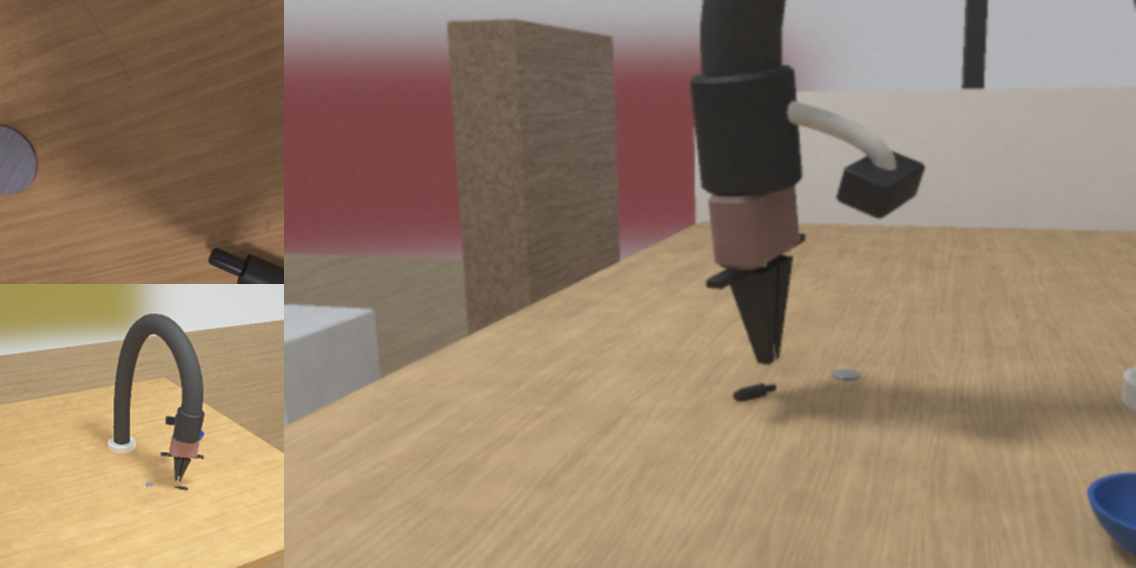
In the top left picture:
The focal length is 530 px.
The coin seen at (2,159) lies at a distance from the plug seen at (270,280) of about 3.5in.
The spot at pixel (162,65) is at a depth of 5.9in.
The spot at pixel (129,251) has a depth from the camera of 6.8in.
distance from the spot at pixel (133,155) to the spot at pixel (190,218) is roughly 1.0in
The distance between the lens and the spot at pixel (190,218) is 6.4in.
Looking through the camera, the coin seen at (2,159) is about 6.7in away.
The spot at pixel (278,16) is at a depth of 5.5in.
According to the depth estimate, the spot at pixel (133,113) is 6.2in from the camera.
